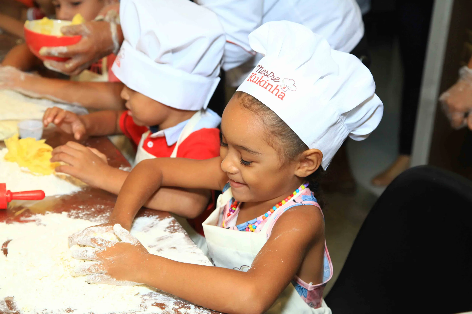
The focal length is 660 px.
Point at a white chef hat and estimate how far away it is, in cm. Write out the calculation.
Location: (312, 87)
Edges: (253, 32), (367, 135)
Size in the image = √((367 − 253)² + (135 − 32)²) = 154 px
Physical size ≈ 27.2 cm
Distance = focal length × physical size ÷ size in the image = 660 × 27.2 ÷ 154 = 116.6 cm
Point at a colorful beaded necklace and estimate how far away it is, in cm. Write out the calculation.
Location: (269, 211)
Edges: (223, 225), (307, 186)
Size in the image = √((307 − 223)² + (225 − 186)²) = 93 px
Physical size ≈ 18.1 cm
Distance = focal length × physical size ÷ size in the image = 660 × 18.1 ÷ 93 = 128.5 cm
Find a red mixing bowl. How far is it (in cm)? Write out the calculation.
Location: (48, 39)
Edges: (24, 38), (79, 40)
Size in the image = √((79 − 24)² + (40 − 38)²) = 55 px
Physical size ≈ 13.6 cm
Distance = focal length × physical size ÷ size in the image = 660 × 13.6 ÷ 55 = 163.2 cm
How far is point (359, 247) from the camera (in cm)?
130.2
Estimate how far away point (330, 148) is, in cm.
121.9
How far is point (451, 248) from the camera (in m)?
1.16
